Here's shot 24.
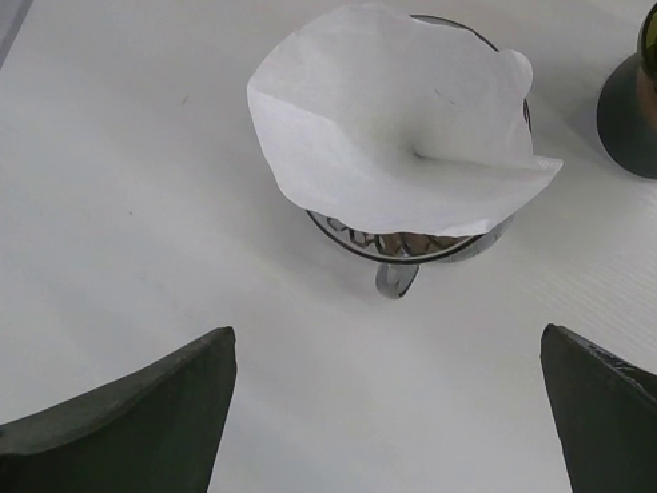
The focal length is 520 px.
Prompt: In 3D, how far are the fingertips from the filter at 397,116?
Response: 15.0 centimetres

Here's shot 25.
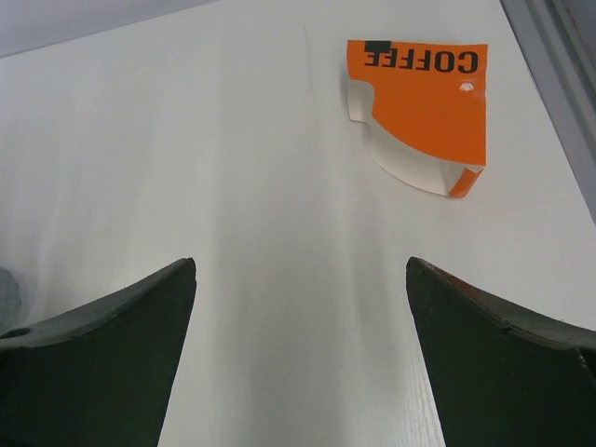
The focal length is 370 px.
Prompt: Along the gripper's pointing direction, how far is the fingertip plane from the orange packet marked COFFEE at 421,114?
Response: 18.1 centimetres

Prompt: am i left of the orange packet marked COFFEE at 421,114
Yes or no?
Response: yes

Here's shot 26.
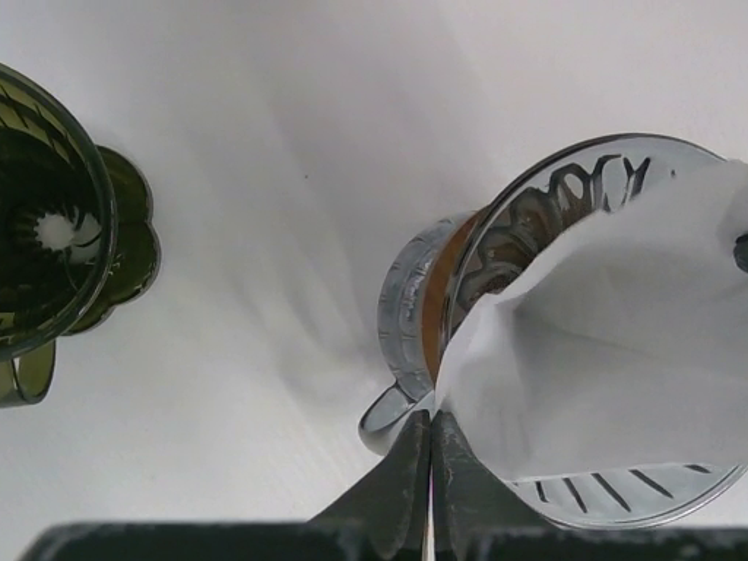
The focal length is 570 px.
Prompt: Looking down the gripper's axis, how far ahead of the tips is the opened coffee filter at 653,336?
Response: 2.7 centimetres

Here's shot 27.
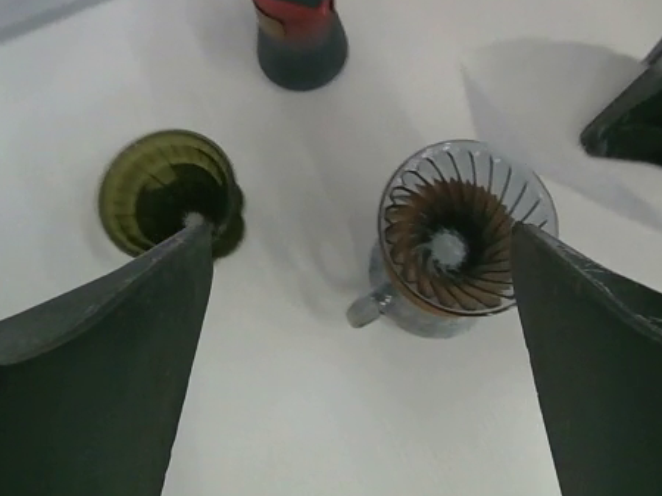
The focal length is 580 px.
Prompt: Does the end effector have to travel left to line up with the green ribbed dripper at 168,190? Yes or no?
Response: yes

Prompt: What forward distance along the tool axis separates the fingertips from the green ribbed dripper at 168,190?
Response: 21.5 centimetres

